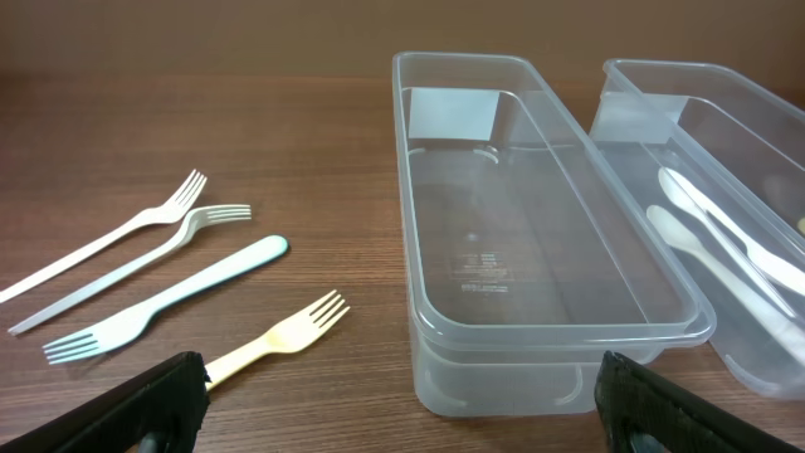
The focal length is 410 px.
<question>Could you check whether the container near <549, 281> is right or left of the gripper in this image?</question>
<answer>Right.</answer>
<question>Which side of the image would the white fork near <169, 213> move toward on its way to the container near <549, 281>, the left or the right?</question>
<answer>Right.</answer>
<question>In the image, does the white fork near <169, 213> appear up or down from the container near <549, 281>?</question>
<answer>Up.</answer>
